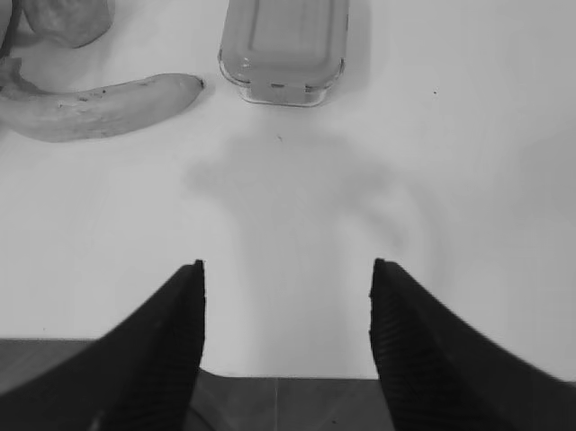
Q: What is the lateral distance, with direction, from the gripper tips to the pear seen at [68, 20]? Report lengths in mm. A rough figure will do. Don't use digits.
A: Left one hundred eighty-nine millimetres.
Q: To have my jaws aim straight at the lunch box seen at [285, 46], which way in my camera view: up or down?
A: Up.
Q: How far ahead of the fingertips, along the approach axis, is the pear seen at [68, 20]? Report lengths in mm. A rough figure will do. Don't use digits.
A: Three hundred thirty-eight millimetres.
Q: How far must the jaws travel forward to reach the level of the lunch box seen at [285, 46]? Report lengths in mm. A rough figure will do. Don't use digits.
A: Two hundred seventy-seven millimetres.
